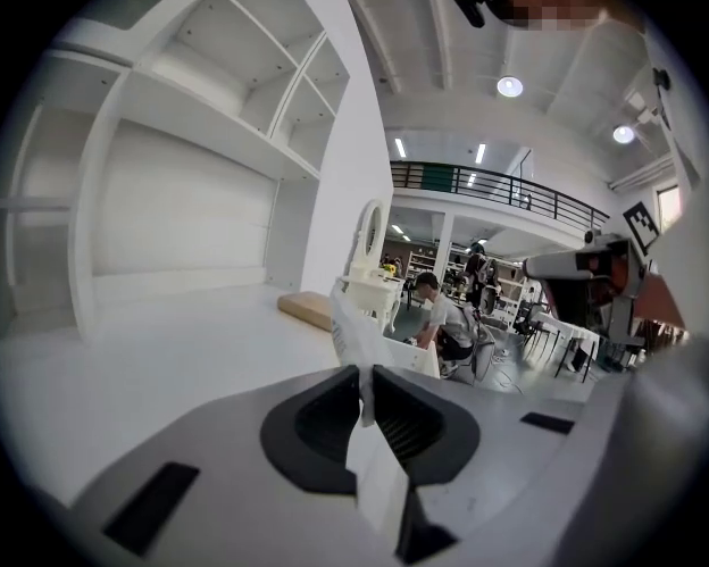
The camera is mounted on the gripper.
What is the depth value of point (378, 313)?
141.1 centimeters
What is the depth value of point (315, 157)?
63.9 centimeters
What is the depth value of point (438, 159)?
431.3 centimeters
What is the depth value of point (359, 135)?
118.3 centimeters
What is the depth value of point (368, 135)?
131.4 centimeters
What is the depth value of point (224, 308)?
44.2 centimeters
